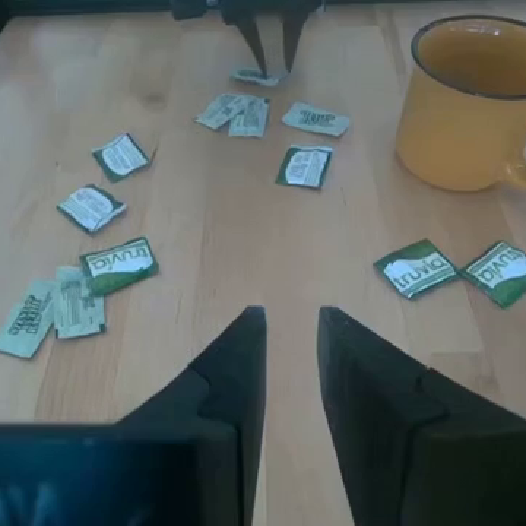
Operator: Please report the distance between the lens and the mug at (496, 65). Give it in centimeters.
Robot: about 37.4 centimeters
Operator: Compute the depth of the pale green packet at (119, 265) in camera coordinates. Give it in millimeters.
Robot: about 347 millimeters
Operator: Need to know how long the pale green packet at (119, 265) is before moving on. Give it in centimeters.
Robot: about 4.9 centimeters
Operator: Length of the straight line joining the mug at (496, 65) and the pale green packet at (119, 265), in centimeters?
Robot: about 33.4 centimeters
